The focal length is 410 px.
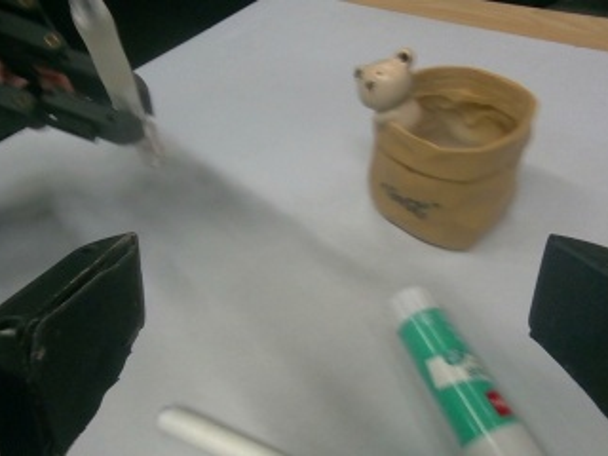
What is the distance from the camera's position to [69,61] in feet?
0.587

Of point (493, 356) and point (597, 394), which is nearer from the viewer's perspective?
point (597, 394)

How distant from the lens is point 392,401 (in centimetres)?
19.5

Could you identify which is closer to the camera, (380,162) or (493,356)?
(493,356)

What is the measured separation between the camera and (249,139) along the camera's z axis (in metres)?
0.356

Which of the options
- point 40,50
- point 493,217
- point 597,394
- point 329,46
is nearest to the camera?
point 597,394

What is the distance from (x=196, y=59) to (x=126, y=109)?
342mm

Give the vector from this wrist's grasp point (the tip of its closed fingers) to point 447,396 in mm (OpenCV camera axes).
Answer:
(54, 64, 60)

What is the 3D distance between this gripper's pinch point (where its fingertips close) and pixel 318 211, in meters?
0.173

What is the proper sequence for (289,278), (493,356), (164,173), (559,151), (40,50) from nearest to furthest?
1. (40,50)
2. (493,356)
3. (289,278)
4. (559,151)
5. (164,173)

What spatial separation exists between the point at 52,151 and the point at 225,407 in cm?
34.1

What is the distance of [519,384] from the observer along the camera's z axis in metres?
0.190

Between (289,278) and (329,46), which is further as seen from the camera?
(329,46)

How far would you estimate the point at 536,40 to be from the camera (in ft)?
1.216

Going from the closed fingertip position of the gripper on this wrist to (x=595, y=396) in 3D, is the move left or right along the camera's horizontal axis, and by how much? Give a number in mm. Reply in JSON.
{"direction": "right", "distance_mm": 46}

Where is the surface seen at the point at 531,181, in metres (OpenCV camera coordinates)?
(0.146, -0.030, 0.267)

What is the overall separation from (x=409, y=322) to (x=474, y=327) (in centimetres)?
4.0

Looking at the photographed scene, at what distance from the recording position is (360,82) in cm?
20.6

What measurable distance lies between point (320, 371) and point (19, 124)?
18.1 cm

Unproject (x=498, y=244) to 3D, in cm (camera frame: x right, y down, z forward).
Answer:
(11.3, 0.9, 24.1)

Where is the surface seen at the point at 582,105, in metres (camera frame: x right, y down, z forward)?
(0.203, -0.089, 0.304)

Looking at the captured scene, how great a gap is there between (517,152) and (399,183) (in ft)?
0.190

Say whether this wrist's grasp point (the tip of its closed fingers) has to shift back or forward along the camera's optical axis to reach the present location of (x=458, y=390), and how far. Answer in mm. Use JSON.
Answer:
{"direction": "forward", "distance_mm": 58}

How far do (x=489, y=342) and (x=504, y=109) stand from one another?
122mm

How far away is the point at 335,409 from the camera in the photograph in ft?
0.649

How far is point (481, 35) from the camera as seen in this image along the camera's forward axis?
395 mm

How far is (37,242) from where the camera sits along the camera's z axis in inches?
12.67
